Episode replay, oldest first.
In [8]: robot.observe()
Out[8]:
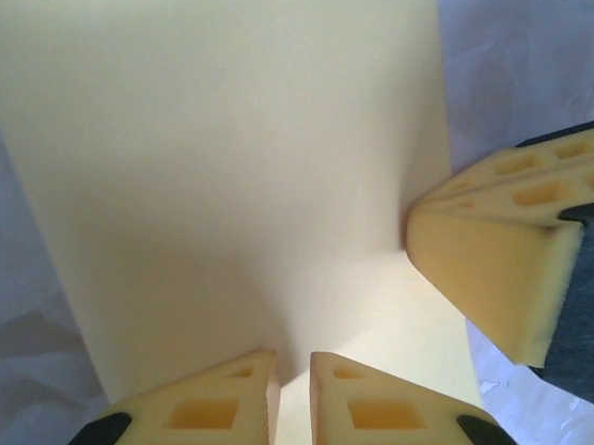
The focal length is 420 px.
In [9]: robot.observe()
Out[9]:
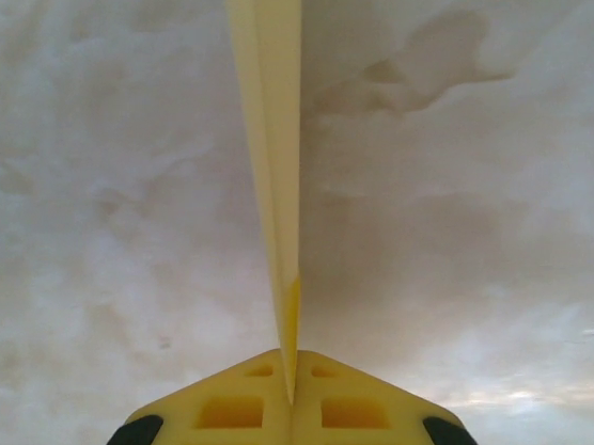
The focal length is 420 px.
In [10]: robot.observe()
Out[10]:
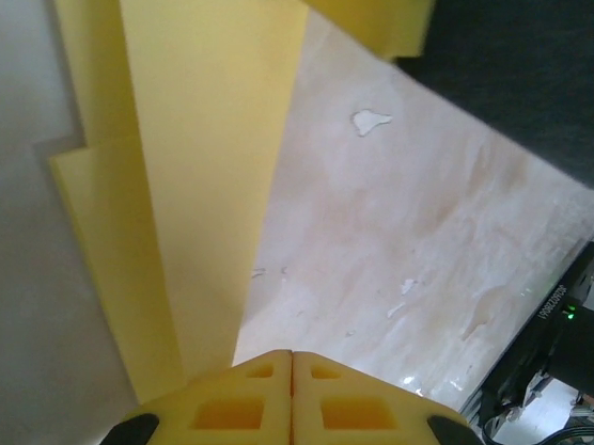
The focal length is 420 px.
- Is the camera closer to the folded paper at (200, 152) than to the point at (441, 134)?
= yes
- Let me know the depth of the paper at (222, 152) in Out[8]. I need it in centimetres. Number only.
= 7.9
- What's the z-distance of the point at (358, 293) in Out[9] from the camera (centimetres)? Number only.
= 15.3
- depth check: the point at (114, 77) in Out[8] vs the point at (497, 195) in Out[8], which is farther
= point at (497, 195) in Out[8]
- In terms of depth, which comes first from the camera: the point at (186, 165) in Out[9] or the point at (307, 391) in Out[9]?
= point at (307, 391) in Out[9]
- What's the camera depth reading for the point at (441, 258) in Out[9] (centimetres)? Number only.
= 14.2
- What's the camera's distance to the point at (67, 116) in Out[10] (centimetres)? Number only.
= 6.2
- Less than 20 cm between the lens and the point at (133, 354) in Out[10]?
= yes
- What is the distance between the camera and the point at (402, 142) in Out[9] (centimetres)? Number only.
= 14.3
